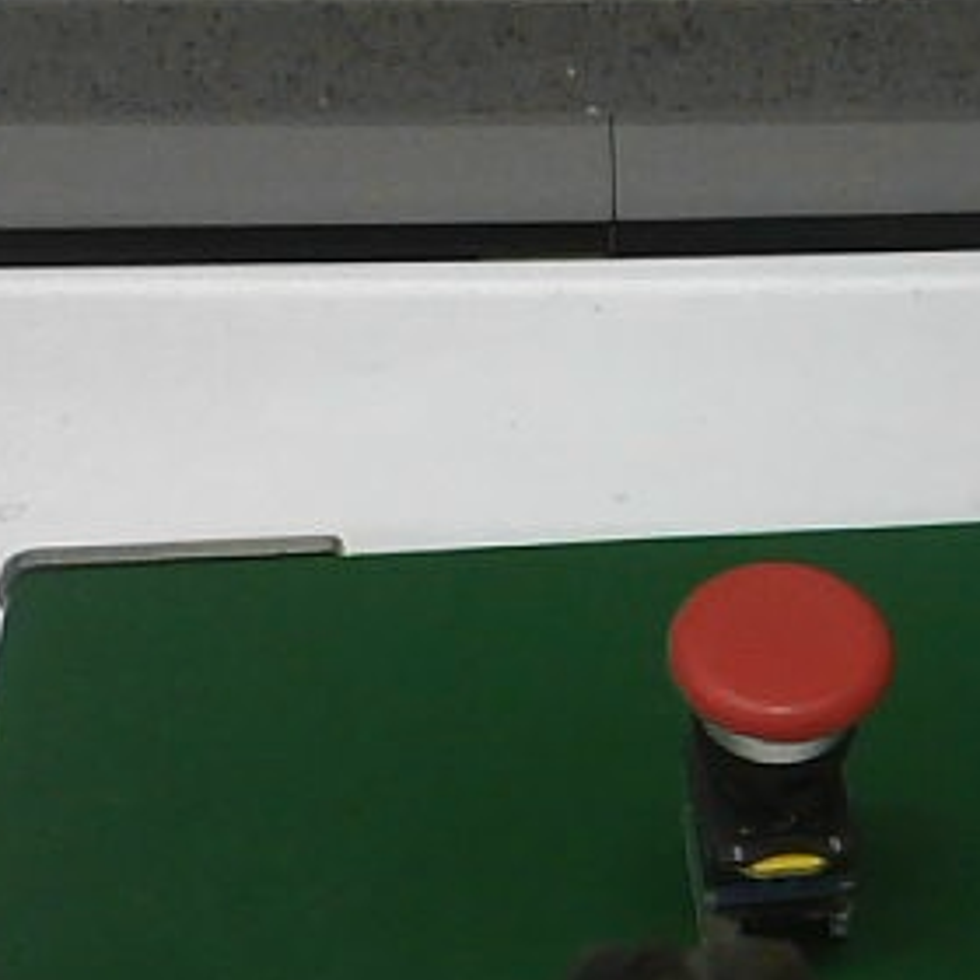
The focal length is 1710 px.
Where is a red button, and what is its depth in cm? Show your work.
Pixel: (785, 656)
Opposite edges: (670, 652), (890, 652)
Apparent size = 890 - 670 = 220 px
True size ≈ 3.7 cm
Depth = focal length × true size / apparent size = 1710 × 3.7 / 220 = 28.8 cm
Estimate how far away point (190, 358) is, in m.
0.551
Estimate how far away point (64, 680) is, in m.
0.380
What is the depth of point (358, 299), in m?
0.572
